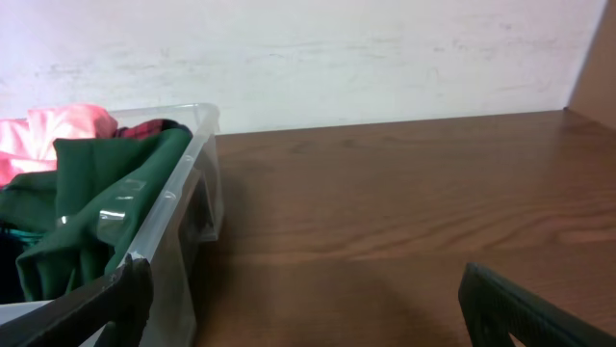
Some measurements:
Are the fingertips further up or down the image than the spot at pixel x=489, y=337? up
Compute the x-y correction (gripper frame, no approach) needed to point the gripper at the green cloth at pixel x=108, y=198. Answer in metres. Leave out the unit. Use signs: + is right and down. (-0.122, 0.023)
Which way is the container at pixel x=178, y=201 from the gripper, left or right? left
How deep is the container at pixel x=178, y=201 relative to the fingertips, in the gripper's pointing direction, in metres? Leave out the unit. 0.114
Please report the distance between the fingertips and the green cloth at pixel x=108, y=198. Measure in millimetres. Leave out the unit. 156
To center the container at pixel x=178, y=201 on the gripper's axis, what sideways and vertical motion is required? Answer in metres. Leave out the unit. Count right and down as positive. (-0.088, 0.037)
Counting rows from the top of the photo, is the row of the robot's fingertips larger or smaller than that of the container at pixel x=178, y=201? larger
